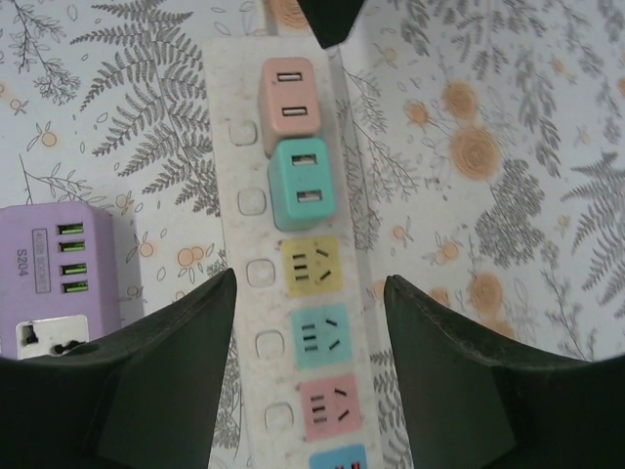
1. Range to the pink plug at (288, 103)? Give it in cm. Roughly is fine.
Approx. 19 centimeters.
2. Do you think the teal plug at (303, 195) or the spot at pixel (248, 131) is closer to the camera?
The teal plug at (303, 195).
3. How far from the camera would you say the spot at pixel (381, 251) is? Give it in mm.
Approx. 271 millimeters.
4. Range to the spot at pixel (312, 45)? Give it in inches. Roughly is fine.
Approx. 9 inches.
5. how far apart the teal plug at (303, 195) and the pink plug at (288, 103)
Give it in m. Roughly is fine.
Approx. 0.05 meters.
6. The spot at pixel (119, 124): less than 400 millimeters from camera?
Yes.
